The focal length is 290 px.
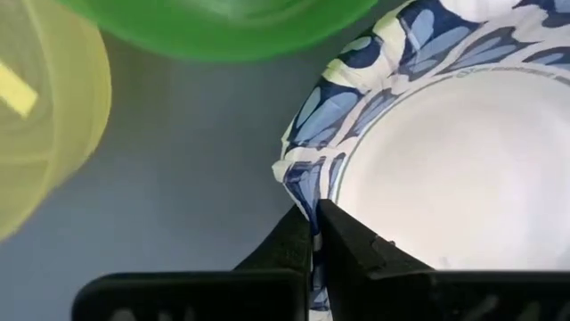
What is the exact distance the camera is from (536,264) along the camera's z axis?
0.140 m

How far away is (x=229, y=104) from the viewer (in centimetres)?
12.5

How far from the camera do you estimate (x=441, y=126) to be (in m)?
0.118

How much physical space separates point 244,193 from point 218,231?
1.00 inches

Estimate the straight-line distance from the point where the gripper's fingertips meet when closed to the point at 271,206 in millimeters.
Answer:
37

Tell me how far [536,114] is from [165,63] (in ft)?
0.509

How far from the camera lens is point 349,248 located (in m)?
0.068

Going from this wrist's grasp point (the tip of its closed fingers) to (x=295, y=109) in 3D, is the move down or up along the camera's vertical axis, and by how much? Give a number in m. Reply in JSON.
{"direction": "up", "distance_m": 0.043}

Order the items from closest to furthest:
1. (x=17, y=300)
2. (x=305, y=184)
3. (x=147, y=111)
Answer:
(x=305, y=184) < (x=147, y=111) < (x=17, y=300)

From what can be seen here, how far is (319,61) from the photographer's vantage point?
11.9 cm

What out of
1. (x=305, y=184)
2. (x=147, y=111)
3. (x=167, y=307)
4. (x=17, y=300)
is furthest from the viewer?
(x=17, y=300)

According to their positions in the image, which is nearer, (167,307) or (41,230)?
(167,307)

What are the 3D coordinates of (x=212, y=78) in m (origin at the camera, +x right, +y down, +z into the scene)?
(-0.032, -0.036, 0.122)

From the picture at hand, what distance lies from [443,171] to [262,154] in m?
0.080

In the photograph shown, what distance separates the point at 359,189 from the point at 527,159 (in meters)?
0.075

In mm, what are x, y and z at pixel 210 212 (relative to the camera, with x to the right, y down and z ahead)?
(-38, 24, 143)

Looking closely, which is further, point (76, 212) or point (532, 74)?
point (76, 212)

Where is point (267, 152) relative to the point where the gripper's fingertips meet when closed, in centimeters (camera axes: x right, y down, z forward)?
(-1.9, -2.4, 2.3)

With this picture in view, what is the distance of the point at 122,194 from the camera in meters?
0.140

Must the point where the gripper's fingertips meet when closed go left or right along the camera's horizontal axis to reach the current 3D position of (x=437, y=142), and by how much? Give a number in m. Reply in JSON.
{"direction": "right", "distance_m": 0.053}

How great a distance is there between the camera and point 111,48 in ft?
0.384

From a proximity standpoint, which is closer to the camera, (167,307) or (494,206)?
(167,307)

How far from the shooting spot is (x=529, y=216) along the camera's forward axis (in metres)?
0.133

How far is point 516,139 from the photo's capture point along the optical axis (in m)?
0.121

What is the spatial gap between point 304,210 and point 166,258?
0.098m

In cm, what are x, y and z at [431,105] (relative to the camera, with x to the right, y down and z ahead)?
(5.7, -2.3, 11.5)

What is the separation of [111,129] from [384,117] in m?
0.118
